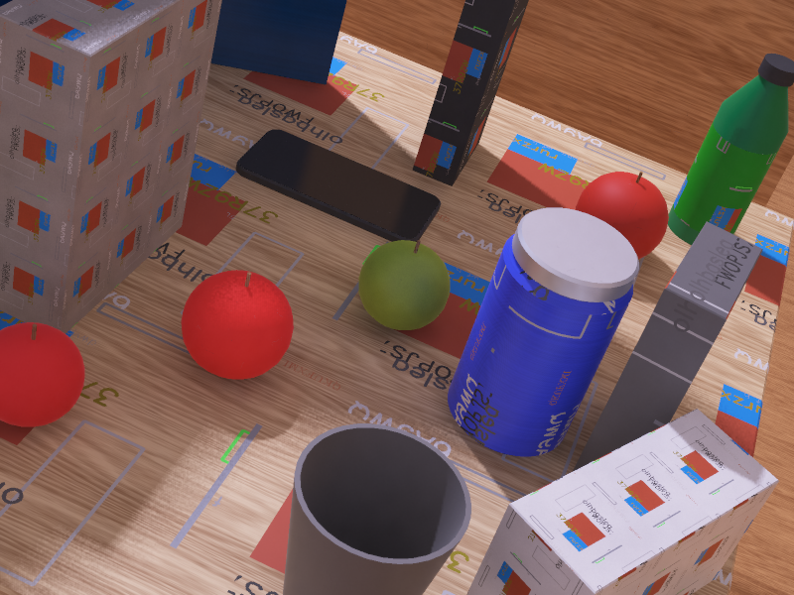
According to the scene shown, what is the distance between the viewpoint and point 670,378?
2.372ft

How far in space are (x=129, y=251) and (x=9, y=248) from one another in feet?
0.30

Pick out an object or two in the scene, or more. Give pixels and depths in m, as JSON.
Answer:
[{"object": "box", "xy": [631, 519], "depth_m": 0.646}, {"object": "bottle", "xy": [735, 153], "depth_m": 1.000}]

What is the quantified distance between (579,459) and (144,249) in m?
0.33

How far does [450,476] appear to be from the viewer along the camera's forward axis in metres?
0.63

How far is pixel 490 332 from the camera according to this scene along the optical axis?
0.75 metres

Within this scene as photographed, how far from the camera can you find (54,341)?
693mm

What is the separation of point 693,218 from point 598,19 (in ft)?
1.52

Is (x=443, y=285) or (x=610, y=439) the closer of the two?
(x=610, y=439)

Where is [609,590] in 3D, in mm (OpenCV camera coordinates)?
(108, 148, 614)

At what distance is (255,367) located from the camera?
759 mm

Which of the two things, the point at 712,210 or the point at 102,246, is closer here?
the point at 102,246

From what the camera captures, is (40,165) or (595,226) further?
(595,226)

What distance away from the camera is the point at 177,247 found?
876mm

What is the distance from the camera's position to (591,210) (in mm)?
973

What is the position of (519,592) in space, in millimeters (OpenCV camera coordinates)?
(65, 156, 644)

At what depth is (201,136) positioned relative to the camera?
0.99 meters

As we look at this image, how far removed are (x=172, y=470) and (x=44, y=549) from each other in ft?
0.30
